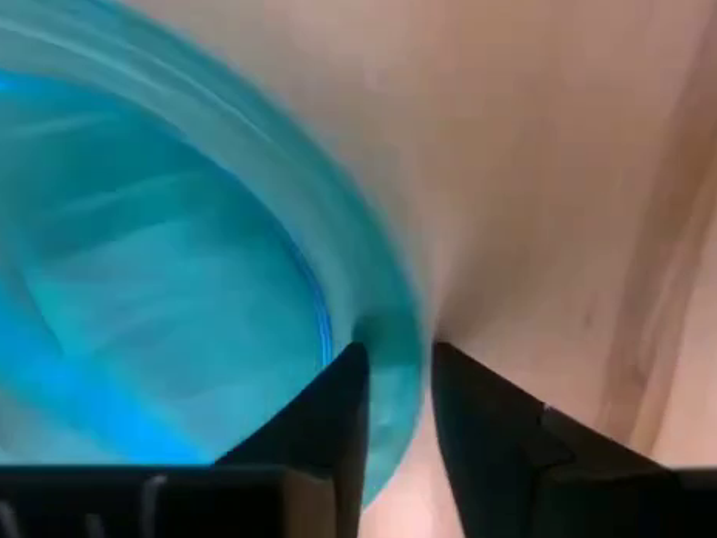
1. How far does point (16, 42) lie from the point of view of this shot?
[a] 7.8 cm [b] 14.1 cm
a
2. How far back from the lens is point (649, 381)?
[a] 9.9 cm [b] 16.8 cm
a
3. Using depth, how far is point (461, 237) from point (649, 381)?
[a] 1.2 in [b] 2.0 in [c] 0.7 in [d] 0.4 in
b
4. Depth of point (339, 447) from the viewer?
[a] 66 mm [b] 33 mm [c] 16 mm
a
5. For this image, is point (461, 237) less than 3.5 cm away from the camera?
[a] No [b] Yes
a
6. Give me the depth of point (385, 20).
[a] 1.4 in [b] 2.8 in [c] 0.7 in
b
